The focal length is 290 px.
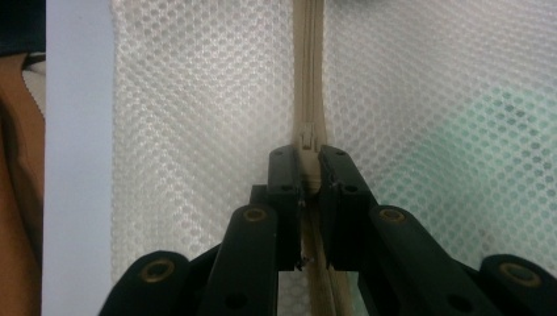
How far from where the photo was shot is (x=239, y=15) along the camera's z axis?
0.394ft

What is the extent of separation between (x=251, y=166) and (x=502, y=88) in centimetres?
11.1

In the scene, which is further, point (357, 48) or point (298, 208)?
point (357, 48)

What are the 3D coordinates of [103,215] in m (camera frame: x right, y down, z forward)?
(-0.072, 0.024, 0.117)

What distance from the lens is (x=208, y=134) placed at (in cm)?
11.8

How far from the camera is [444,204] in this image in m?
0.115

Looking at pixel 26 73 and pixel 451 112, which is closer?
pixel 451 112

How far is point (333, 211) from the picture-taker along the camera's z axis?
0.076 meters

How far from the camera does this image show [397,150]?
0.118 metres

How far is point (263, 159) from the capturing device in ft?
0.358

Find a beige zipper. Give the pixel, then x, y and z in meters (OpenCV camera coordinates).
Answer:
(309, 67), at (0.011, -0.032, 0.103)

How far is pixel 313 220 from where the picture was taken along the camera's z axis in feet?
0.305

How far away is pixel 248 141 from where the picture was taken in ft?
0.388

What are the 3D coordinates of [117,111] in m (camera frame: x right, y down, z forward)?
(-0.067, -0.019, 0.118)

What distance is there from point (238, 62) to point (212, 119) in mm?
26

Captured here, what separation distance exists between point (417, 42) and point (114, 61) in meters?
0.132

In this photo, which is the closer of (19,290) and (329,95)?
(329,95)
